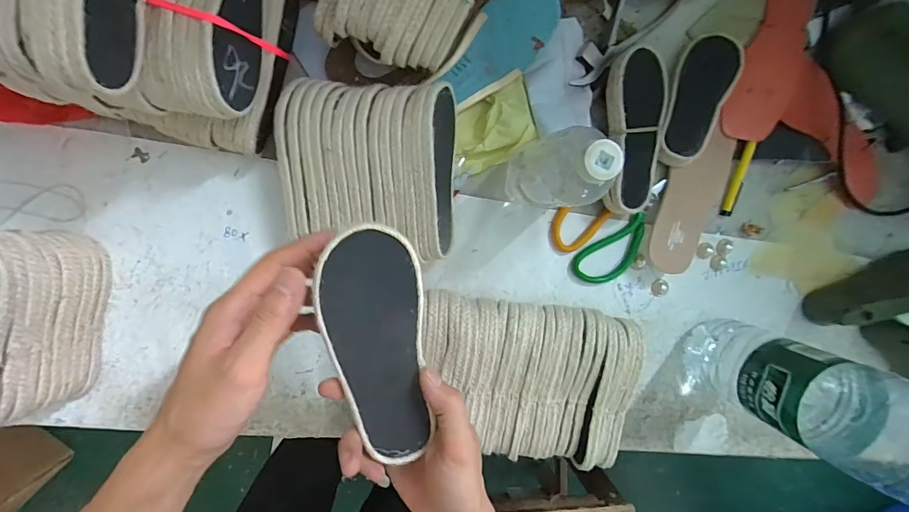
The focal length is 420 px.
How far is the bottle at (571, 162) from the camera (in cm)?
39.6
